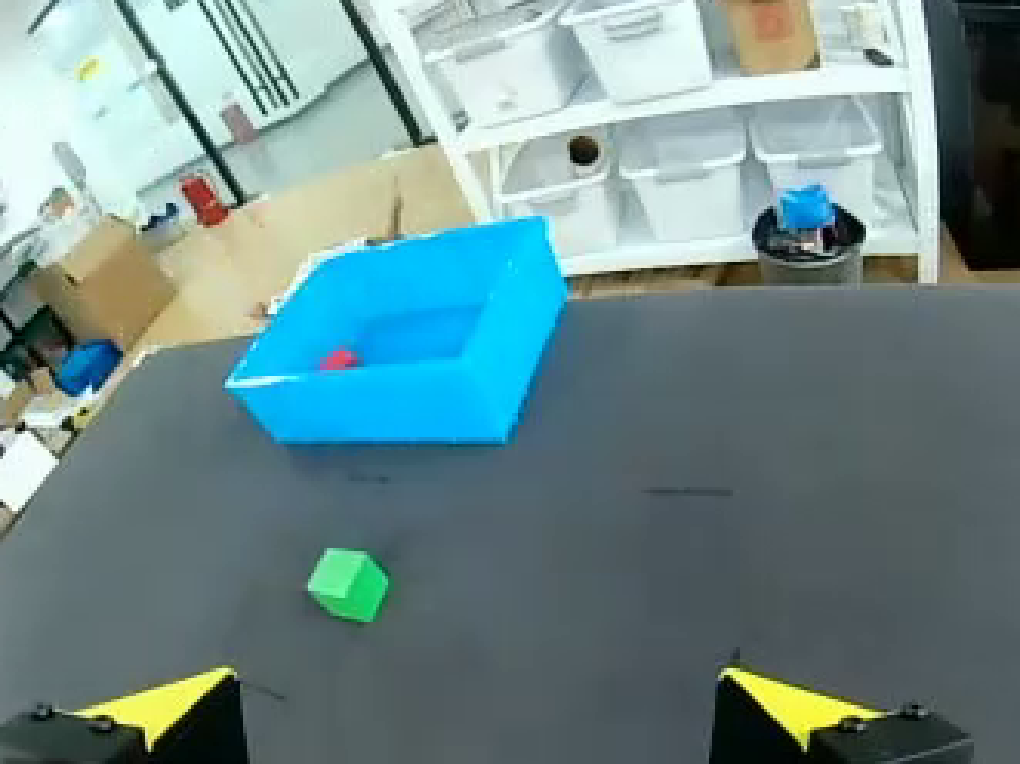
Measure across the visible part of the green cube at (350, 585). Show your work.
True span ≈ 4.6 cm
Endpoints: (311, 572), (387, 597)
Span in the image = √((387 - 311)² + (597 - 572)²) = 80 px
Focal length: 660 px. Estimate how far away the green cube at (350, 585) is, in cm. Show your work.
Distance = focal length × true span / span in the image = 660 × 4.6 / 80 = 37.9 cm
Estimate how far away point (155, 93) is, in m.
3.463
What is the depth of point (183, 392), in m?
0.660
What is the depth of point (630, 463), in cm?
36.6
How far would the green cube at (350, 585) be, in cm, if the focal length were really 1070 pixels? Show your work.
Distance = focal length × true span / span in the image = 1070 × 4.6 / 80 = 61.5 cm
